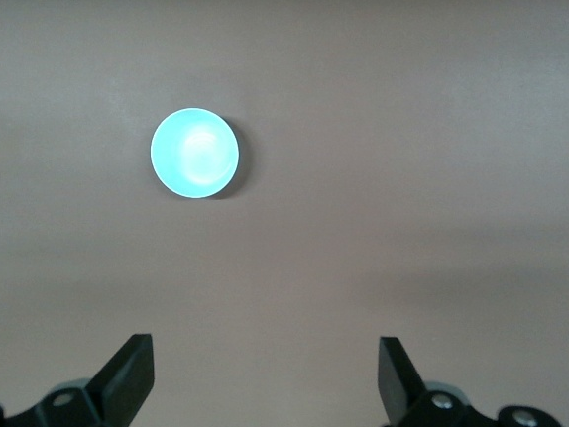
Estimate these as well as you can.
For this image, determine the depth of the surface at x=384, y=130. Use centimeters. 53.4 centimetres
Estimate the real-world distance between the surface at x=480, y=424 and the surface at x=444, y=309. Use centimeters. 50.7 centimetres
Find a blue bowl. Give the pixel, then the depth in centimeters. x=195, y=153, 55.1 centimetres
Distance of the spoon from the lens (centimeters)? I can't spot any spoon.
